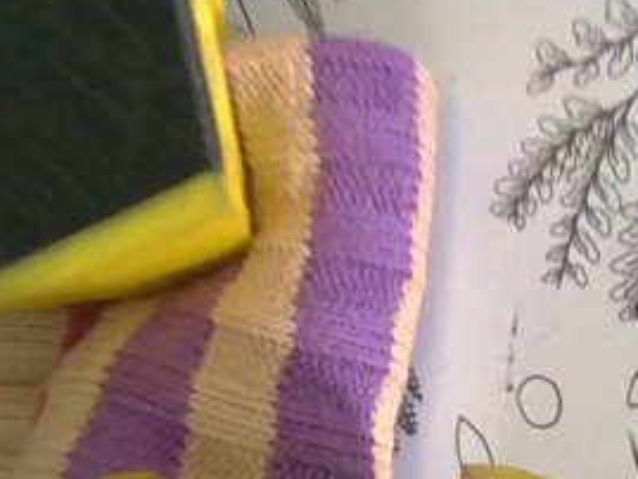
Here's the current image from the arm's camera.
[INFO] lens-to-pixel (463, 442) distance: 4.8 inches
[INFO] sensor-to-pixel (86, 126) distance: 3.3 inches
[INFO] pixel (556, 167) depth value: 4.8 inches
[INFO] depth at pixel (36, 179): 3.4 inches
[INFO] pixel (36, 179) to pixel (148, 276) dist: 0.9 inches
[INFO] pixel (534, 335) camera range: 4.7 inches
